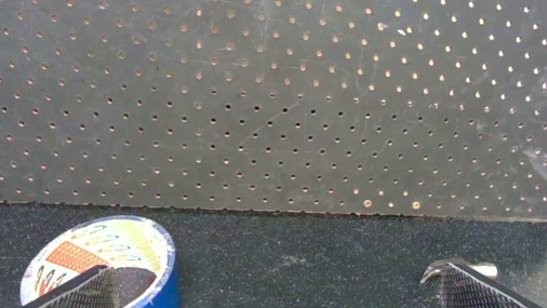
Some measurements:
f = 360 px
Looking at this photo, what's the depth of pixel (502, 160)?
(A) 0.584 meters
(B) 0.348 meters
B
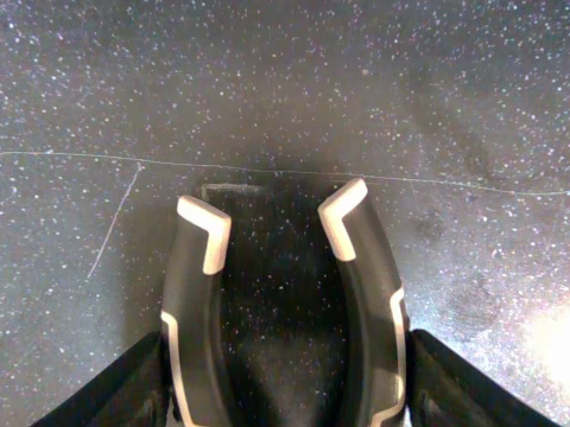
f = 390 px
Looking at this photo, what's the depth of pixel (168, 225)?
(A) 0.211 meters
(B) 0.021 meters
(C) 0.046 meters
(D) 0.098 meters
D
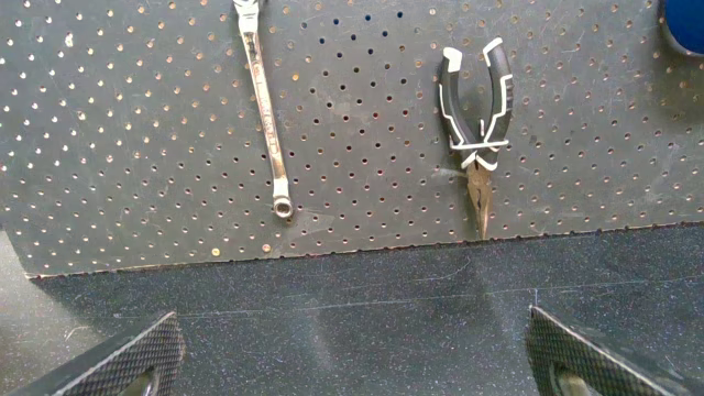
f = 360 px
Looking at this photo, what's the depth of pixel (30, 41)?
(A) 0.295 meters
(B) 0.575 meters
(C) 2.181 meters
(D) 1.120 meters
A
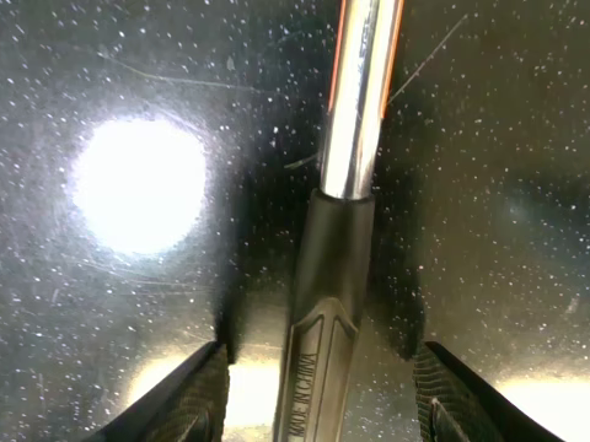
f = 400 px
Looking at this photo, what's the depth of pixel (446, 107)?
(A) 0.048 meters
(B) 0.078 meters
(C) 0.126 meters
B
